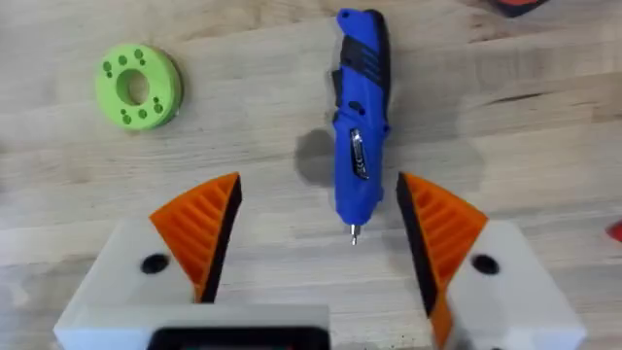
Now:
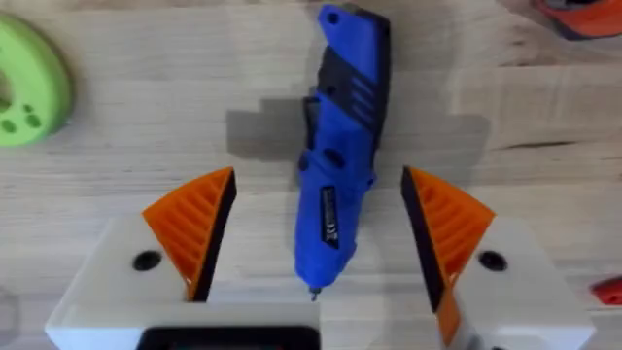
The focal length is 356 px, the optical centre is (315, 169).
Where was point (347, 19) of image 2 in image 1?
[354, 14]
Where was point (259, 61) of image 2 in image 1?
[303, 59]
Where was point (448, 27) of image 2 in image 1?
[427, 21]
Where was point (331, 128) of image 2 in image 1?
[353, 86]
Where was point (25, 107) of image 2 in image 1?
[155, 99]
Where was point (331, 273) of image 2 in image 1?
[364, 206]
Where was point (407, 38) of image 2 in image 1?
[400, 32]
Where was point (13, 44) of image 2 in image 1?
[154, 59]
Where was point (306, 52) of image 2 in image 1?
[333, 49]
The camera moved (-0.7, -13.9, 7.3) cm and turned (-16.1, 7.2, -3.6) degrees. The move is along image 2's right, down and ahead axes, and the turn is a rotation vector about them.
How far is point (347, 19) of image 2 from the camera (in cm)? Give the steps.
Match in image 1: (354, 14)
Lens distortion: small
With the camera's turn undone = (354, 14) rotated by (16.1, -7.2, 3.6) degrees = (327, -122)
Parallax in y = -122 - 19 = -141 px
Pixels from centre = -122 - 169 = -291 px
Depth = (focal length * move down - pixels from centre * move ahead) / parallax = (356 * (-13.9) - (-291) * 7.3) / (-141) = (-4948.4 - (-2124.3)) / (-141) = -2824.1 / (-141) = 20.0 cm
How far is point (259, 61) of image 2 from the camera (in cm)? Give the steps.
Match in image 1: (303, 59)
Lens distortion: small
With the camera's turn undone = (303, 59) rotated by (16.1, -7.2, 3.6) degrees = (264, -69)
Parallax in y = -69 - 61 = -130 px
Pixels from centre = -69 - 169 = -238 px
Depth = (focal length * move down - pixels from centre * move ahead) / parallax = (356 * (-13.9) - (-238) * 7.3) / (-130) = (-4948.4 - (-1737.4)) / (-130) = -3211 / (-130) = 24.7 cm
